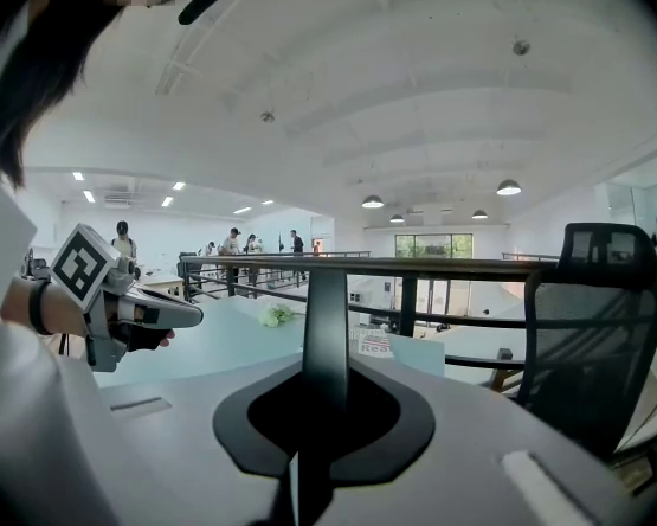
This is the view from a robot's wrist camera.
relative depth pixel (304, 241) wrt pixel (443, 119) - 3.11 m.
depth to pixel (358, 124) - 3.06 m.
pixel (219, 151) distance to camera - 2.41 m.
